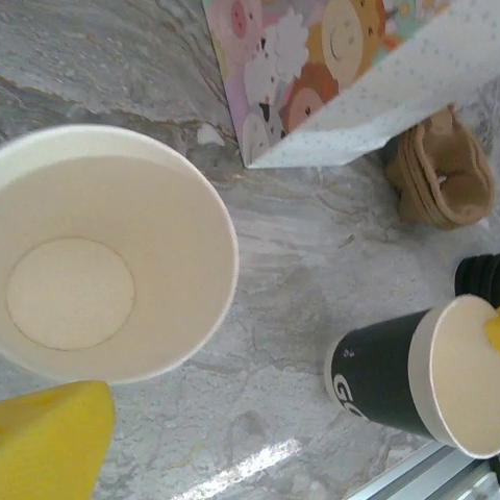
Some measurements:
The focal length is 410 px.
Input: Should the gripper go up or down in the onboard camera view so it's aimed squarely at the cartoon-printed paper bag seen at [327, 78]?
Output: up
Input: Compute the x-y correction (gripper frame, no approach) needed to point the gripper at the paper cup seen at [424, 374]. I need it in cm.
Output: right: 5.8, down: 8.0
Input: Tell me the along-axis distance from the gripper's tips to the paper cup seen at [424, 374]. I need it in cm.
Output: 9.8
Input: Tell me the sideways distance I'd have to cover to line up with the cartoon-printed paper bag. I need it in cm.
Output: right: 0.7
